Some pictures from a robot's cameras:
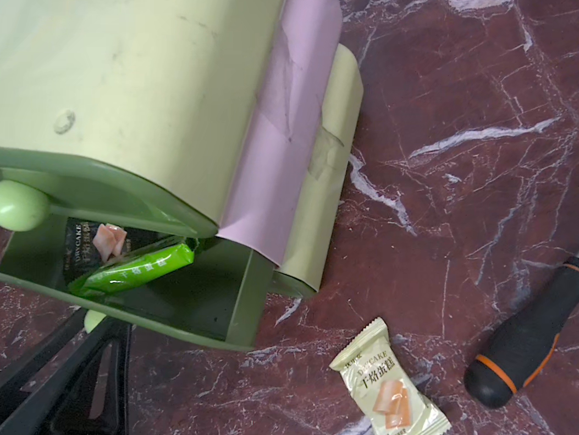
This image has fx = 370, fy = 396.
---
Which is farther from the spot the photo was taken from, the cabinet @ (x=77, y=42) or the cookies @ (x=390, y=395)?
the cookies
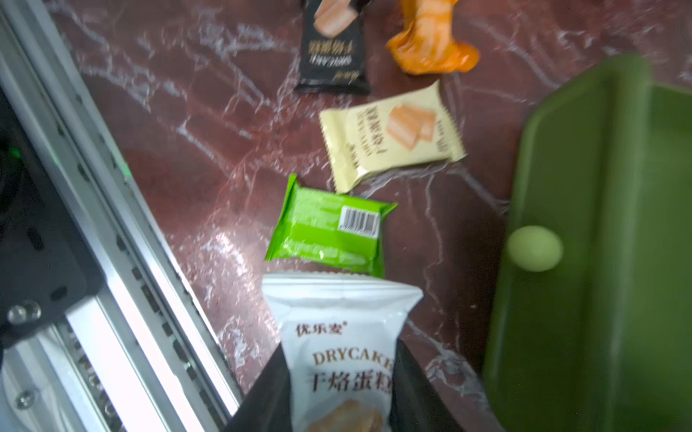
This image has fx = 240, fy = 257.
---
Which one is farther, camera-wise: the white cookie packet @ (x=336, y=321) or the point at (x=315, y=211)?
the point at (x=315, y=211)
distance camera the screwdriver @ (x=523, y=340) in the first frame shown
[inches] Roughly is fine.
9 inches
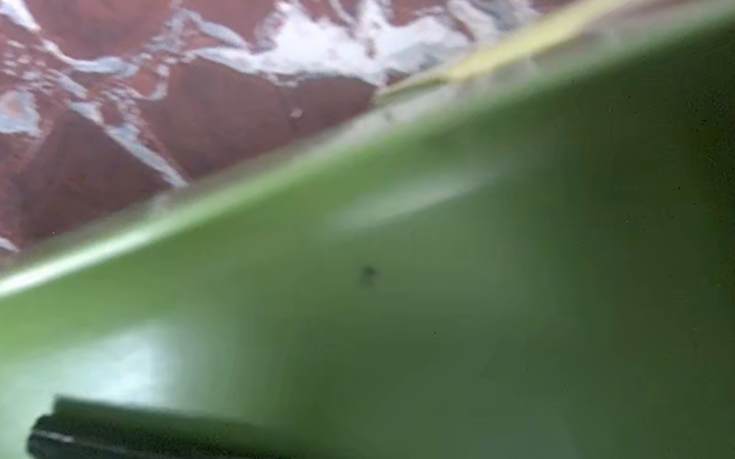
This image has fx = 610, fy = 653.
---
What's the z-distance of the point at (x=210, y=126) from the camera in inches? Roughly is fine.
6 inches
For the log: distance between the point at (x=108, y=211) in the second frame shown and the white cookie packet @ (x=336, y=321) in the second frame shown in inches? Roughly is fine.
8 inches
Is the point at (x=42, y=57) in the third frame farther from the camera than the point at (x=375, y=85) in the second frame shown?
nope
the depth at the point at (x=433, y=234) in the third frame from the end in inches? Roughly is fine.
12 inches
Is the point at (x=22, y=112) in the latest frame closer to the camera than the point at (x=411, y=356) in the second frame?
nope
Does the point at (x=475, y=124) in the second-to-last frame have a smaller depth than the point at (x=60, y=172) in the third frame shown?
nope
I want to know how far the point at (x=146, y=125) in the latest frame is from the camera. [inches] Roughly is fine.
6 inches
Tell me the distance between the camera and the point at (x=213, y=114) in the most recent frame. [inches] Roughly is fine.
6 inches
